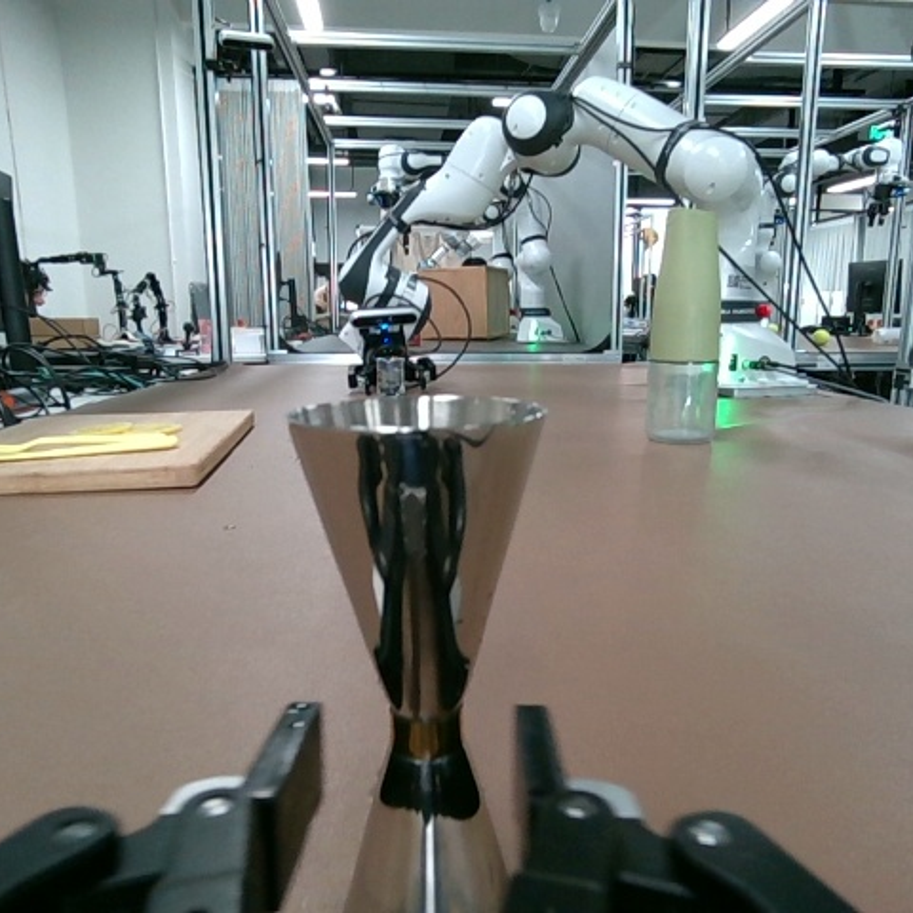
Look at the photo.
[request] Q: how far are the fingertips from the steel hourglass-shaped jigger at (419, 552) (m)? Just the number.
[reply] 0.061
